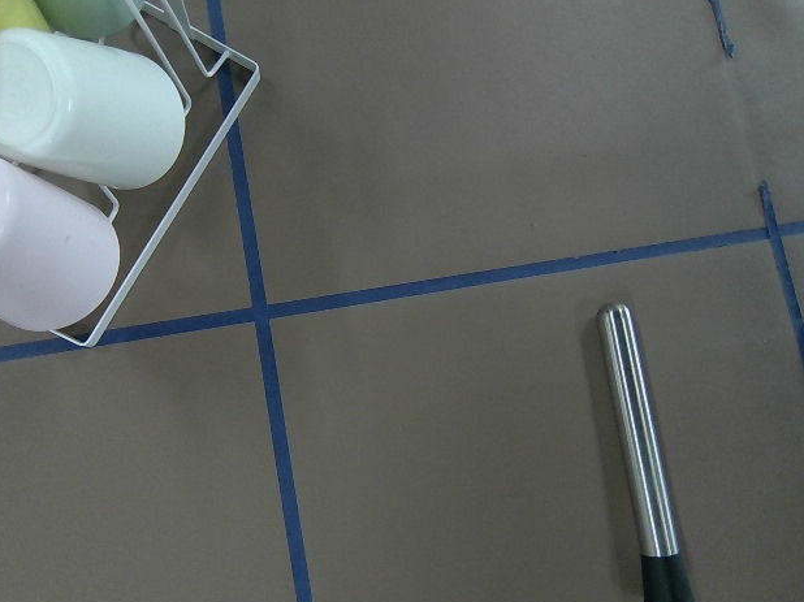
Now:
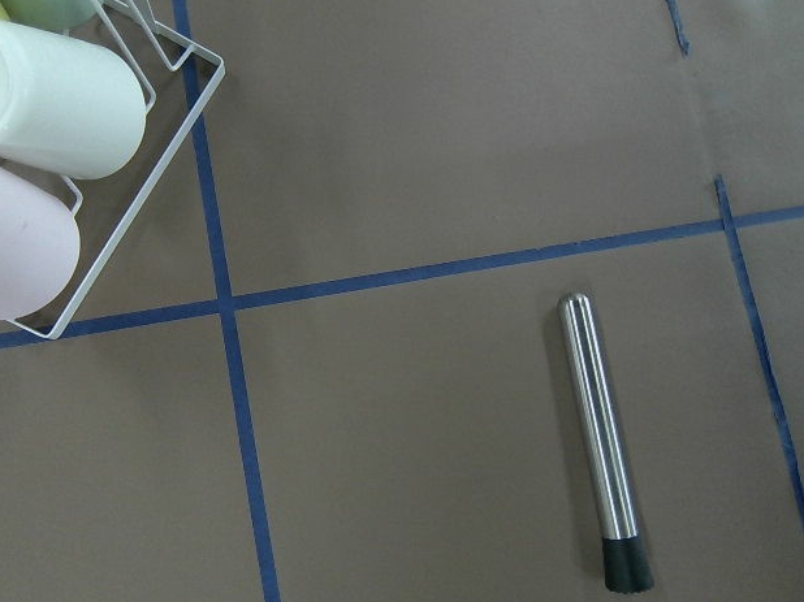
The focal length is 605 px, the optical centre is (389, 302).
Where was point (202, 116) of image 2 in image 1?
[237, 122]
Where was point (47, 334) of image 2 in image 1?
[84, 342]
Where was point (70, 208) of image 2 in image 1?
[107, 216]
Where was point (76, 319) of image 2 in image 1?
[112, 326]
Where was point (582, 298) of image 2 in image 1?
[622, 309]
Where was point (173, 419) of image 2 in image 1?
[208, 428]
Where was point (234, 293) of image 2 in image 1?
[269, 301]
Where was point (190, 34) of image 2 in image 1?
[225, 39]
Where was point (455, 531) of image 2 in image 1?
[491, 545]
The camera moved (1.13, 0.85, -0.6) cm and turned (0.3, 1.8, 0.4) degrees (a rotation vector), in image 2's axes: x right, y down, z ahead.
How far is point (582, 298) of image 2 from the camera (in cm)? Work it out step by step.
Same point in image 1: (622, 309)
Lens distortion: small
With the camera's turn undone = (622, 309) rotated by (-0.3, -1.8, -0.4) degrees = (600, 311)
Parallax in x = 600 - 582 = 18 px
Pixels from centre = 600 - 389 = 211 px
Depth = (focal length × move right - pixels from centre × move ahead) / parallax = (605 × 1.13 - 211 × (-0.6)) / 18 = (683.65 - (-126.6)) / 18 = 810.25 / 18 = 45.0 cm
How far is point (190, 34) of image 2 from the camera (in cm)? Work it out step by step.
Same point in image 1: (225, 39)
Lens distortion: small
With the camera's turn undone = (225, 39) rotated by (-0.3, -1.8, -0.4) degrees = (203, 42)
Parallax in x = 203 - 190 = 13 px
Pixels from centre = 203 - 389 = -186 px
Depth = (focal length × move right - pixels from centre × move ahead) / parallax = (605 × 1.13 - (-186) × (-0.6)) / 13 = (683.65 - 111.6) / 13 = 572.05 / 13 = 44.0 cm
